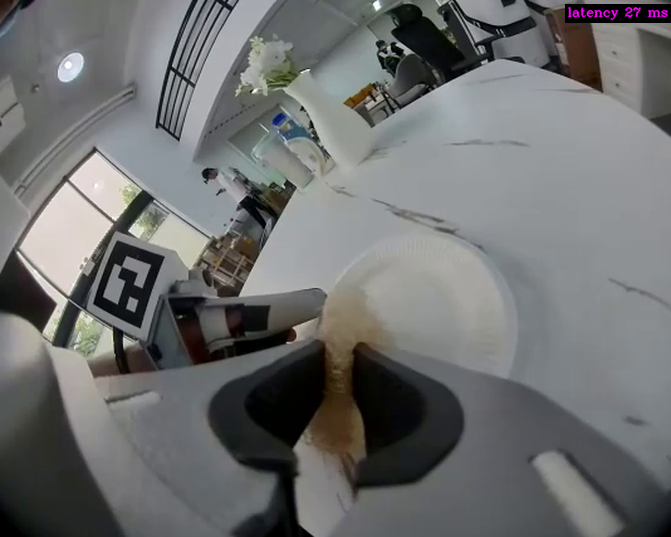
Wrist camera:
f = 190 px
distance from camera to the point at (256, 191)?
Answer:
3.36 m
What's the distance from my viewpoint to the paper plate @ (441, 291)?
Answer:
0.12 m
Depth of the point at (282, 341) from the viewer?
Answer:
0.17 m
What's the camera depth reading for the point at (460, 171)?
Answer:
0.16 m
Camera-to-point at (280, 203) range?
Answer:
4.21 m
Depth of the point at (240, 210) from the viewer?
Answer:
3.58 m
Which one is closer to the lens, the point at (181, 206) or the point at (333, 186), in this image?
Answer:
the point at (333, 186)
